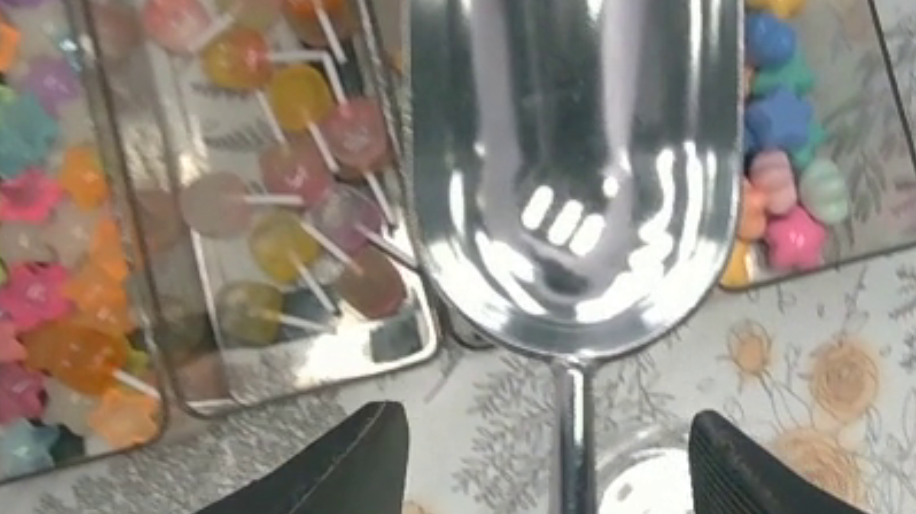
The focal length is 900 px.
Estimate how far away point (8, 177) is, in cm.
29.9
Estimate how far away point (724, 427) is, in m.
0.130
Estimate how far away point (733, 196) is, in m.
0.156
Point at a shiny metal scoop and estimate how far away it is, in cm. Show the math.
Position in the image: (575, 3)
Edge pixels: (421, 248), (728, 248)
Apparent span = 728 - 421 = 307 px
Actual span ≈ 5.3 cm
Distance from the camera = focal length · actual span / apparent span = 900 · 5.3 / 307 = 15.5 cm
